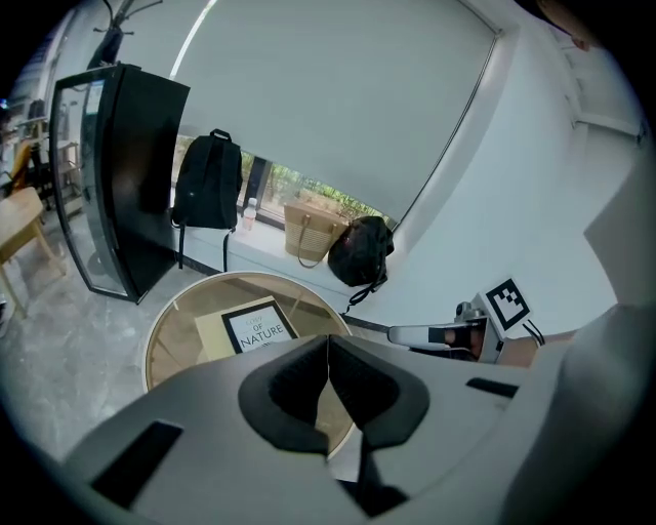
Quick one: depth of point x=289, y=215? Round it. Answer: Around 30 in.
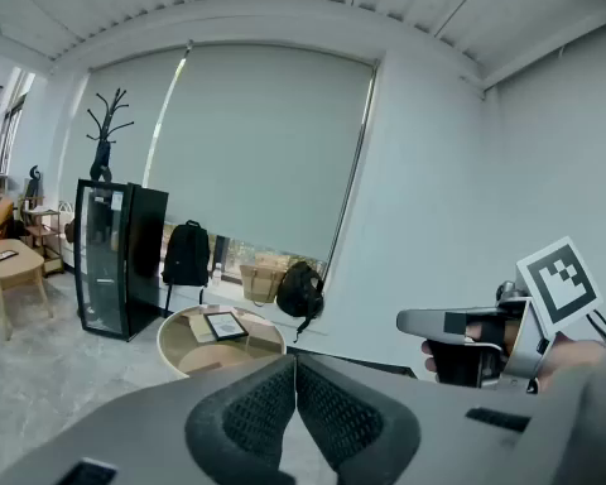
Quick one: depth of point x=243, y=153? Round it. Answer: Around 57 in.
